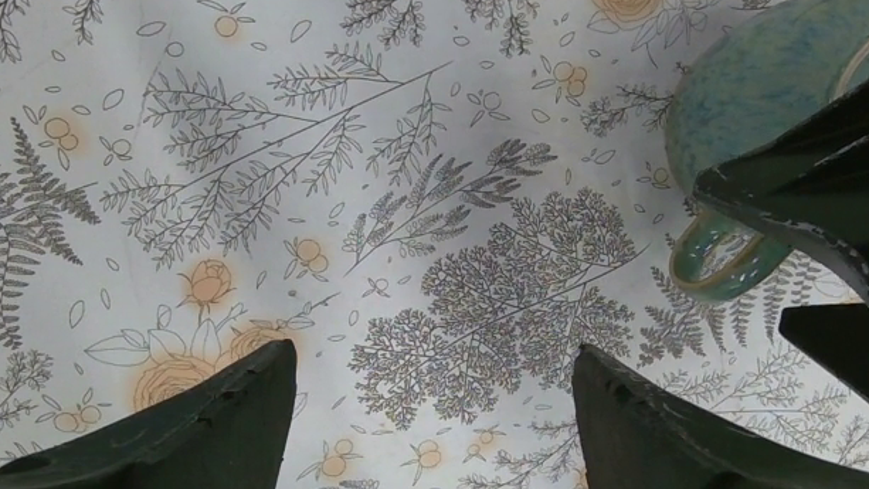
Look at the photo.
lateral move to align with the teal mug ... 147 mm to the right
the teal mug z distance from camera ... 218 mm
